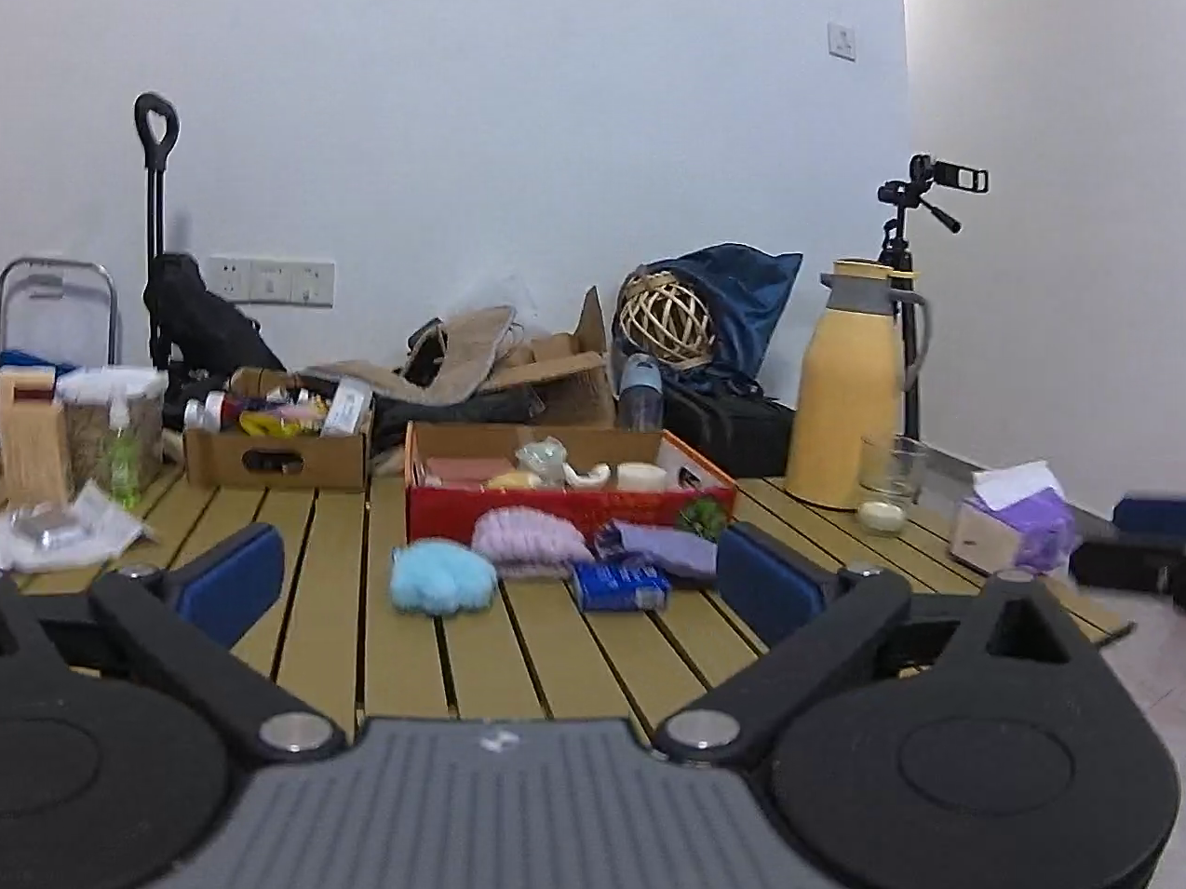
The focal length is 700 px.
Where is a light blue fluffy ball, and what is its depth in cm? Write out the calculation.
Position in the image: (442, 576)
Edges: (389, 578), (497, 578)
Apparent span = 497 - 389 = 108 px
Real span ~ 8.5 cm
Distance from the camera = focal length * real span / apparent span = 700 * 8.5 / 108 = 55.1 cm
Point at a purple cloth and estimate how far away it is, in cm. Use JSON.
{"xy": [663, 548], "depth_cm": 55.5}
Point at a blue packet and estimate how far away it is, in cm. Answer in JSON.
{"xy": [618, 585], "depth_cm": 52.8}
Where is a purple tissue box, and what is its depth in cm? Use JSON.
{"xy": [1012, 530], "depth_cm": 53.0}
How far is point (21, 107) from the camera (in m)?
1.123
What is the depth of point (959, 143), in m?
2.217
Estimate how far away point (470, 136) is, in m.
1.314
